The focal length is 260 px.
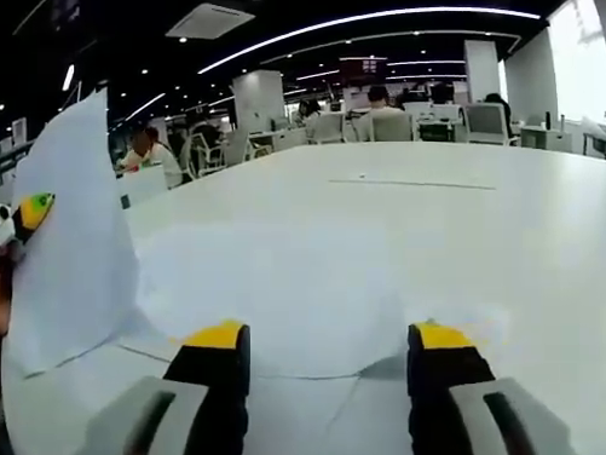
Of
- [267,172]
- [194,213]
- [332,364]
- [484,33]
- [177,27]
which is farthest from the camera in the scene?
[484,33]

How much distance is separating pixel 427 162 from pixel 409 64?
5487 millimetres

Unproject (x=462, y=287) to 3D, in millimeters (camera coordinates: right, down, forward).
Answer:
(111, 44, 151)

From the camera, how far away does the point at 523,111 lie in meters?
3.23

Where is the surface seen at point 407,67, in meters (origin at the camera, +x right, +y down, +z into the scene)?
(2.196, -3.487, 4.403)

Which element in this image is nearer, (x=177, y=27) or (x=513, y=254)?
(x=513, y=254)

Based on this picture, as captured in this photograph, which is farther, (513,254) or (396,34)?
(396,34)

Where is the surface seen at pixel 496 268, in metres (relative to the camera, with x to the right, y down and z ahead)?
(0.152, 0.035, 0.158)

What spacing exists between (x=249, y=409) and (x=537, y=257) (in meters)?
0.24

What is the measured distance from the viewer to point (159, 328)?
160mm

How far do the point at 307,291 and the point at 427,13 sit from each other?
5.00 metres

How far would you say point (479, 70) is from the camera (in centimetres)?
349.0

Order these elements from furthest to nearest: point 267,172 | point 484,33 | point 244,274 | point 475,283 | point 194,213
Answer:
point 484,33, point 267,172, point 194,213, point 244,274, point 475,283

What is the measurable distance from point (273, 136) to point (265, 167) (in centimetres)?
313.2

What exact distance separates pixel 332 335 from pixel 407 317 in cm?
4.8

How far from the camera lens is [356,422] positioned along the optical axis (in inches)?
3.45

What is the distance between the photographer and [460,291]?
149 mm

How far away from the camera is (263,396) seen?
10.8cm

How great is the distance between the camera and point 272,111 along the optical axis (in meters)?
4.82

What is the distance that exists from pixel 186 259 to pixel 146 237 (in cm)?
13.8

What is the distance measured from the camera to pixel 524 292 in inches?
4.93

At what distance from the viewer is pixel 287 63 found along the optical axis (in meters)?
4.57

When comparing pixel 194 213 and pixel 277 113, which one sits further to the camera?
pixel 277 113
